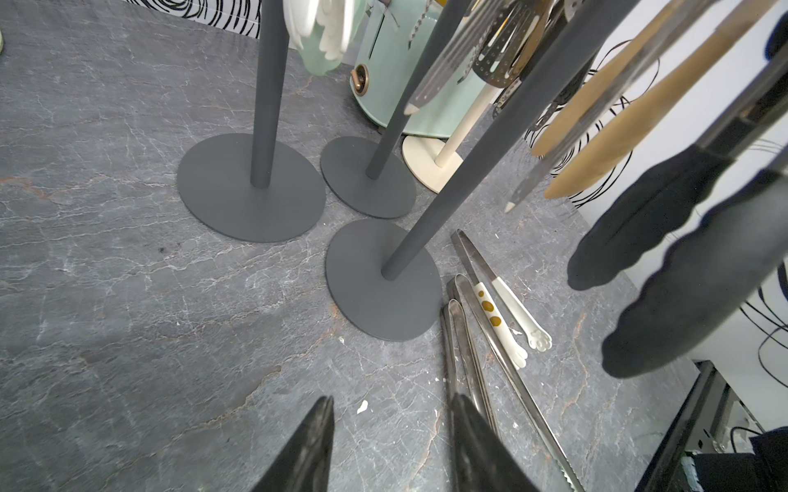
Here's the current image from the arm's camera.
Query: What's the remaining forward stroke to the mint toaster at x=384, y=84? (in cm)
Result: 38.2
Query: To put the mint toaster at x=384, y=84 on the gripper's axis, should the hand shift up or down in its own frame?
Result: up
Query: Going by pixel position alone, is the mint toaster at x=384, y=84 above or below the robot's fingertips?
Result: above
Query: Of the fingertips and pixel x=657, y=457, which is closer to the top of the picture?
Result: the fingertips
